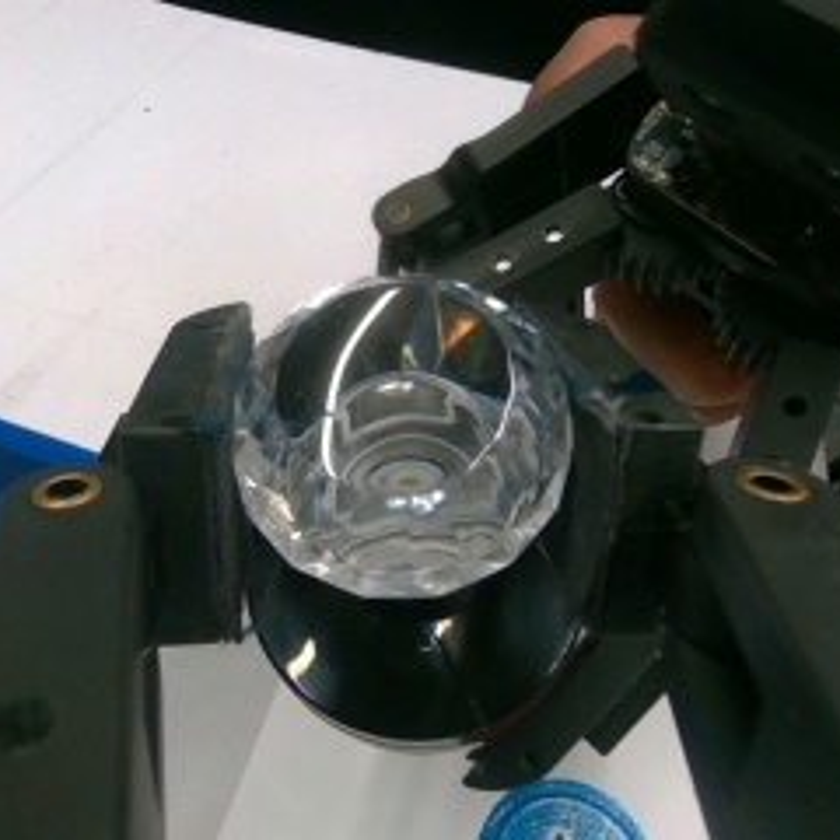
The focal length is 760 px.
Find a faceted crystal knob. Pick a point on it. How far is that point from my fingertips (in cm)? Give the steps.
Where the fingertips would meet: pixel (377, 387), depth ≈ 10.8 cm
Faceted crystal knob: pixel (400, 411), depth ≈ 8.6 cm
Ahead = object depth − fingertip depth = 8.6 − 10.8 = -2.2 cm
Right of the fingertips ≈ 0.2 cm
Down from the fingertips ≈ 0.4 cm
Distance = √(ahead² + right² + down²) = √((-2.2)² + 0.2² + 0.4²) = 2.2 cm
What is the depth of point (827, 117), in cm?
9.0
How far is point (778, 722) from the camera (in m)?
0.06
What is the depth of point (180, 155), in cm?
36.9
